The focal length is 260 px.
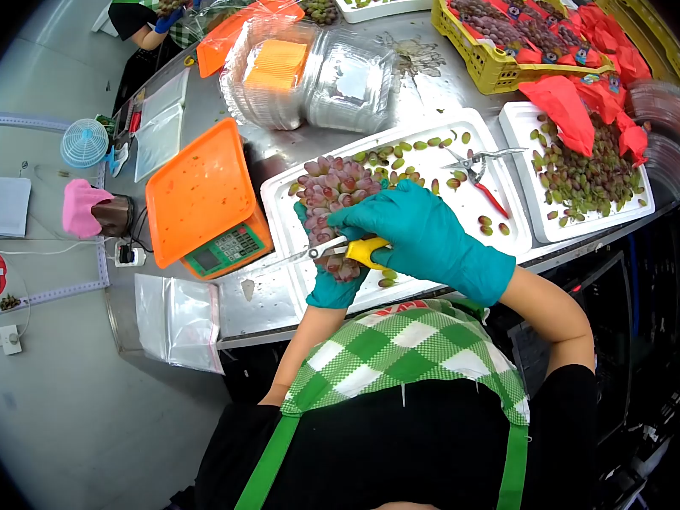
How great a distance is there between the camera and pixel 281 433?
162 millimetres

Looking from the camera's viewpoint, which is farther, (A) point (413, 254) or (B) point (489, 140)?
(B) point (489, 140)

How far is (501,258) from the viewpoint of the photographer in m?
0.203

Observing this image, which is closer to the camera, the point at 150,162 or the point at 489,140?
the point at 489,140

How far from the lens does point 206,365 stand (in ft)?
1.938

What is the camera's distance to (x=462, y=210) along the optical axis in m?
0.450

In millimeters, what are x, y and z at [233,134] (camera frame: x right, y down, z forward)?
(-212, -240, 447)

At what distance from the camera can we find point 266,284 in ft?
1.839

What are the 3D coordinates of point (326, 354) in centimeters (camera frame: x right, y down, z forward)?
(-1.2, 8.7, 21.7)

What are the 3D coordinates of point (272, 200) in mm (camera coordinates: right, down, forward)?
(-135, -109, 506)

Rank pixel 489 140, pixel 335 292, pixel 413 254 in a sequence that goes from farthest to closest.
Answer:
1. pixel 489 140
2. pixel 335 292
3. pixel 413 254

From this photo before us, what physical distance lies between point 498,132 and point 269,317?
0.658 m

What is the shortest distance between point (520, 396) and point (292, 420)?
180 millimetres

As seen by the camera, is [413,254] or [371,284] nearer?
[413,254]

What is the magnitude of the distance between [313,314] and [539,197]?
18.30 inches

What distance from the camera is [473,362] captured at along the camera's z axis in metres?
0.150

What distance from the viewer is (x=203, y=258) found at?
52.8cm

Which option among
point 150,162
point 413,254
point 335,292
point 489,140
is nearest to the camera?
point 413,254

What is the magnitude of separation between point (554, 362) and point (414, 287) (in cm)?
27.1

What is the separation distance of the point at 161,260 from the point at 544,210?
813mm

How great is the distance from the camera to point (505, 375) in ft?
0.537

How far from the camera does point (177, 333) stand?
1.998 ft

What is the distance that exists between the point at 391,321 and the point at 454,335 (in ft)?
0.198
